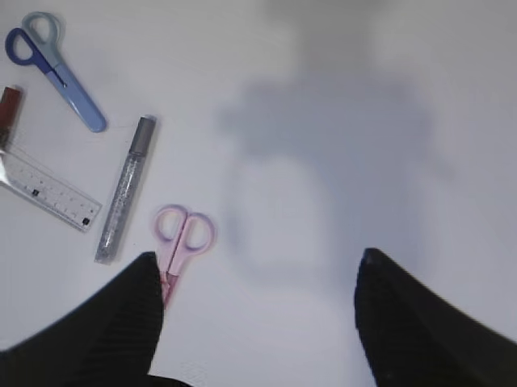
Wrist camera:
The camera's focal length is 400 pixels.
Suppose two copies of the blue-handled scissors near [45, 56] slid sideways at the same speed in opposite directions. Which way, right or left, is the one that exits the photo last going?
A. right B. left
A.
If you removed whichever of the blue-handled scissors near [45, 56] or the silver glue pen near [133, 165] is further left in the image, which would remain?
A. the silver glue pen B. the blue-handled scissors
A.
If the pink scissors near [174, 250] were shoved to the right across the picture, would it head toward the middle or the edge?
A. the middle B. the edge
A.
